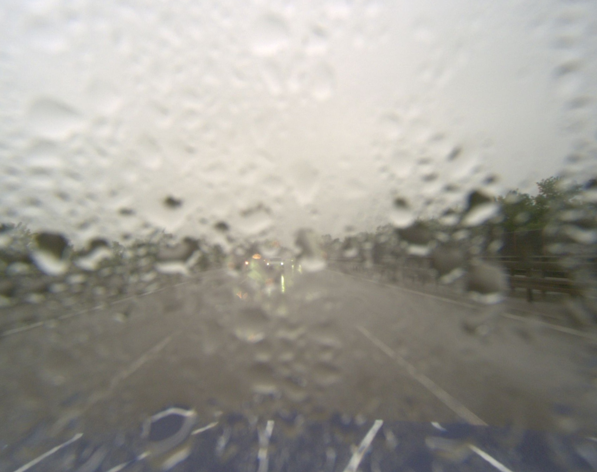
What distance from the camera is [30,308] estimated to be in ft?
36.0

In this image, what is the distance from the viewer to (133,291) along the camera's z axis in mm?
16129

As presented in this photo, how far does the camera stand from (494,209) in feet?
147

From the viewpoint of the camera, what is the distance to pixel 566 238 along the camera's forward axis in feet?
108

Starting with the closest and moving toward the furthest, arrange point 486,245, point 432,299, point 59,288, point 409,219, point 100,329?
1. point 100,329
2. point 432,299
3. point 59,288
4. point 486,245
5. point 409,219

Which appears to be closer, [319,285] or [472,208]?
[319,285]

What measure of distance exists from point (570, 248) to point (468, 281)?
28447 mm

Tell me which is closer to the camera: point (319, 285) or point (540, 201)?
point (319, 285)

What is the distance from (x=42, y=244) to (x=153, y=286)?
9334 mm

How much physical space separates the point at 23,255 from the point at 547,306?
2690 centimetres

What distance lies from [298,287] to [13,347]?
7655mm

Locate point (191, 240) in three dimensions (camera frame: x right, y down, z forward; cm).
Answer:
(-294, 13, 838)

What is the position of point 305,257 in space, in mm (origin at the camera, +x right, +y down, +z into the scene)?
(156, 873, 12435)

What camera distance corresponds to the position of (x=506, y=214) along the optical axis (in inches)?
1775

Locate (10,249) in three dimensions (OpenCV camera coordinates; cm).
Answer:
(-1841, 88, 1875)

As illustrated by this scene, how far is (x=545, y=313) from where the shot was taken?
8.41 meters

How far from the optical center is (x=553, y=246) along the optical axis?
34454mm

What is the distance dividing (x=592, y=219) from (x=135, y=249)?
5260 centimetres

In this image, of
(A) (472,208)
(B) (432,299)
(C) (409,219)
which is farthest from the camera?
(C) (409,219)

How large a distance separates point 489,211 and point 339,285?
138 ft

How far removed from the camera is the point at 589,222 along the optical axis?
32723mm

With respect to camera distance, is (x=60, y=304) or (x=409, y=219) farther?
(x=409, y=219)

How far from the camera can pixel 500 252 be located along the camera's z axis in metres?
42.1
